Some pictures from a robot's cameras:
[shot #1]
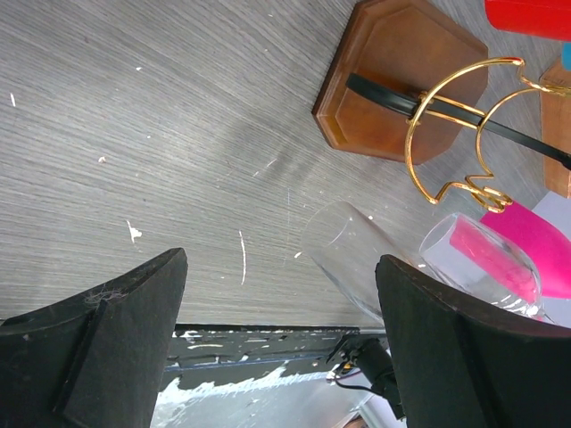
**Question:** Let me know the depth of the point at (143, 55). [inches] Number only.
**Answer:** 8.3

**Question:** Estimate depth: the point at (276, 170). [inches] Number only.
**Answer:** 12.5

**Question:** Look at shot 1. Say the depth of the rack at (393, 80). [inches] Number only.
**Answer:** 12.0

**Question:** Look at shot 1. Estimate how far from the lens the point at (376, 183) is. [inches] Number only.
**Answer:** 16.0

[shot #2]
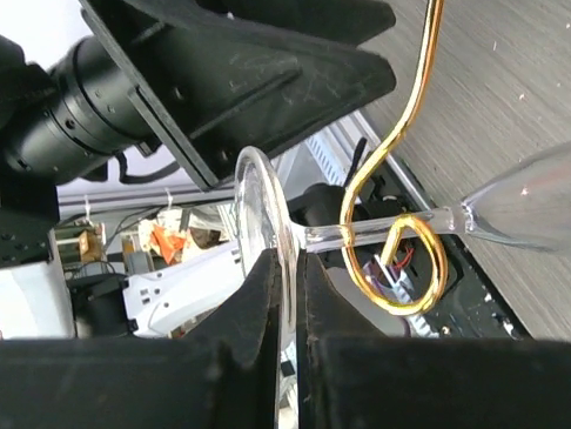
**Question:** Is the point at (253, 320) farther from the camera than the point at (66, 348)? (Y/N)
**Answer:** Y

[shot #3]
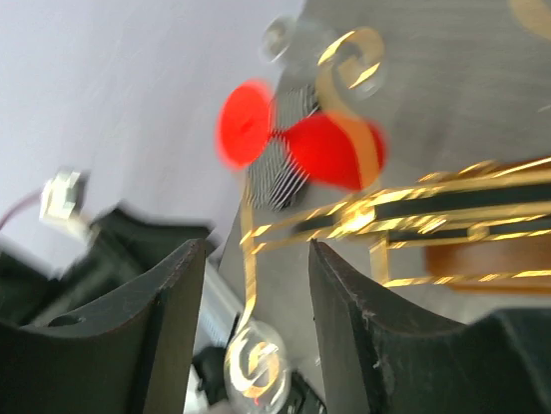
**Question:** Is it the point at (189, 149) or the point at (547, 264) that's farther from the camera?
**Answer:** point at (189, 149)

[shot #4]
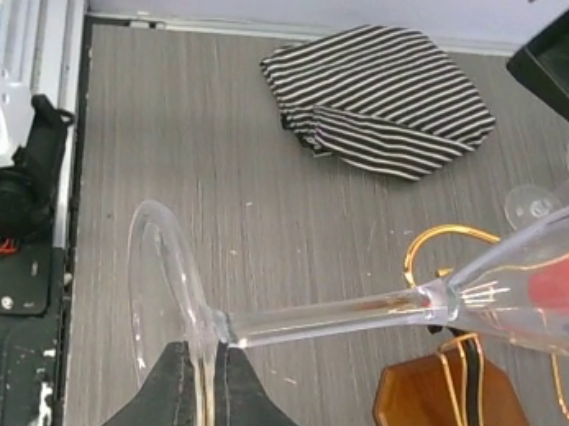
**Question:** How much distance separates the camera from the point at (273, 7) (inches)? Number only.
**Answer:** 31.8

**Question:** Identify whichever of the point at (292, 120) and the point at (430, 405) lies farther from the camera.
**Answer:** point at (292, 120)

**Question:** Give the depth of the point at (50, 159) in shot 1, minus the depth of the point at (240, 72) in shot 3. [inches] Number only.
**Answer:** -22.1

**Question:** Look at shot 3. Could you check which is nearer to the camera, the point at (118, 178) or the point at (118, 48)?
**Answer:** point at (118, 48)

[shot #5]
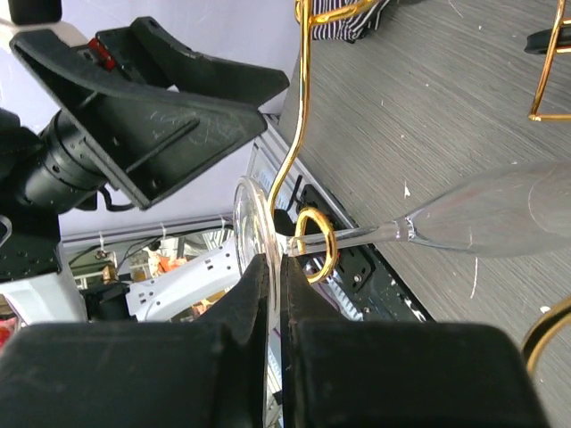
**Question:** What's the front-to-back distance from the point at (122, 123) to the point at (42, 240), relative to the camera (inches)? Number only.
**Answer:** 3.8

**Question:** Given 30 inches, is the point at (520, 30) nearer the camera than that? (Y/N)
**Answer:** Y

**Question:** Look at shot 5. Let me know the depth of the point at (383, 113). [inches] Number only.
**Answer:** 18.0

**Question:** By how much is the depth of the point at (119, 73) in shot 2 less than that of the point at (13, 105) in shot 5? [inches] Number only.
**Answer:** 12.5

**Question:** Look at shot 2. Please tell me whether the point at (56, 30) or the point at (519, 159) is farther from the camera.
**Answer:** point at (56, 30)

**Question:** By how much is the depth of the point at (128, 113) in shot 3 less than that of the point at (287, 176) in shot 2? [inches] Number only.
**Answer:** 5.1

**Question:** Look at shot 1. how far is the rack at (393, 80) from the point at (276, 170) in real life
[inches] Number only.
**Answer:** 5.1

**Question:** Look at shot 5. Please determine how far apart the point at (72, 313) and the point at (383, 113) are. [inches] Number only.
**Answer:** 17.4

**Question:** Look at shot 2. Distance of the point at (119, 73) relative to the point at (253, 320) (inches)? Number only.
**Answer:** 6.4

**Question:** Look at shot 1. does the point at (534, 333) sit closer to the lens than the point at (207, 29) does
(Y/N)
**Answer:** Y

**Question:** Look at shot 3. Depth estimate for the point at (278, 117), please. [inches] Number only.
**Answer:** 27.9

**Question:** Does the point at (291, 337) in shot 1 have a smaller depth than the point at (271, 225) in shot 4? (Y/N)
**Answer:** Y

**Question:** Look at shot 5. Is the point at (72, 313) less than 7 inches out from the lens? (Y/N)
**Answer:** N

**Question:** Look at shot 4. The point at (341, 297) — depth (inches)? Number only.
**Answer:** 24.8

